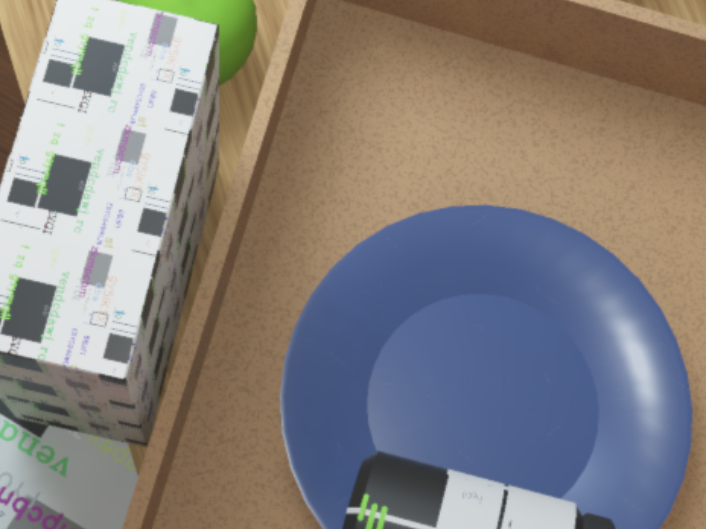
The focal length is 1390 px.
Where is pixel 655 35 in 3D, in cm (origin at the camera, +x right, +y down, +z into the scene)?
(16.0, -12.1, 74.0)

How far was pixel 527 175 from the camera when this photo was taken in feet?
2.552

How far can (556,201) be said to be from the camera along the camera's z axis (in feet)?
2.543

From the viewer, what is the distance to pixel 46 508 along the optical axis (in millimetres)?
707

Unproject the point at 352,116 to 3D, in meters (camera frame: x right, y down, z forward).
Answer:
(0.000, -0.083, 0.778)

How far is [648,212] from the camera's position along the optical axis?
0.779 metres

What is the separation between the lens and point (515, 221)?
0.752 meters

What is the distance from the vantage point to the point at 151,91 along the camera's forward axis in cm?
58.1

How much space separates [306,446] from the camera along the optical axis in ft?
2.327

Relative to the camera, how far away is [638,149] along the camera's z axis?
0.788 meters

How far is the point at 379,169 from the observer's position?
30.34 inches
